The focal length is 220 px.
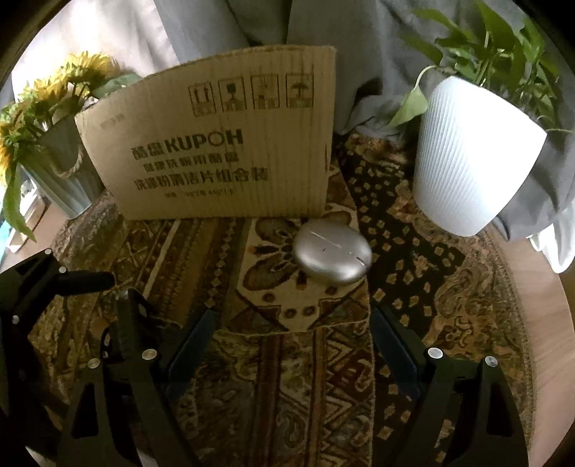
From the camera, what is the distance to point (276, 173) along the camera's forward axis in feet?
0.543

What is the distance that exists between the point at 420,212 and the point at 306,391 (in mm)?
209

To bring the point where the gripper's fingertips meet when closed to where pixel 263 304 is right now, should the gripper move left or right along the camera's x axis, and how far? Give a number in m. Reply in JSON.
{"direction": "left", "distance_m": 0.021}

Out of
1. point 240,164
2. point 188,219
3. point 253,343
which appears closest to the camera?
point 253,343

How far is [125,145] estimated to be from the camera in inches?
5.25

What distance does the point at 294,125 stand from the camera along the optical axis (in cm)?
13.1

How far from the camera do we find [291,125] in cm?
13.1

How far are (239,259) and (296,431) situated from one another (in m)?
0.138

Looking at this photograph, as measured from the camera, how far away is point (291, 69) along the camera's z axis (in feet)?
0.325

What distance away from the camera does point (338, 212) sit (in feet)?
0.696

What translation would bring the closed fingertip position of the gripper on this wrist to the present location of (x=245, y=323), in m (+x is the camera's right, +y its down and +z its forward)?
(-0.033, 0.017, 0.017)

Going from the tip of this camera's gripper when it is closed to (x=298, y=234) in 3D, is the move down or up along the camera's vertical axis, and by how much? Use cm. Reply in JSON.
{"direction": "up", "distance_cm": 4.6}

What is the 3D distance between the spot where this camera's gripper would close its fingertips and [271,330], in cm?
2.9

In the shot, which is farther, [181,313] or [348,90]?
[348,90]

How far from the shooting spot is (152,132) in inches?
5.04

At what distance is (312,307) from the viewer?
15.4 centimetres

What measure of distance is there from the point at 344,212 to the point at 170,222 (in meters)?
0.183

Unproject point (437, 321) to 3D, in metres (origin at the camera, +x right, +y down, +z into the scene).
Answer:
(0.114, 0.058, 0.138)

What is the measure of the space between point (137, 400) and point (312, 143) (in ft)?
0.550

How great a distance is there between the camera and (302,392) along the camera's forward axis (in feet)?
0.381

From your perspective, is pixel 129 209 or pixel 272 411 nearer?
pixel 272 411

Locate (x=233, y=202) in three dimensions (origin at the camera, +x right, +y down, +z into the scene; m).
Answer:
(-0.052, -0.040, 0.191)

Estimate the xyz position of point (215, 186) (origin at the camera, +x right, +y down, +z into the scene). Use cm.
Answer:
(-6.4, -5.2, 17.5)

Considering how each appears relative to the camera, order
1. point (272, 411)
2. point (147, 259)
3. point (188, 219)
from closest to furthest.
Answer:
point (272, 411) < point (147, 259) < point (188, 219)

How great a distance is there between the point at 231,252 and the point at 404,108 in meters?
0.187

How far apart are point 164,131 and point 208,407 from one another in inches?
7.73
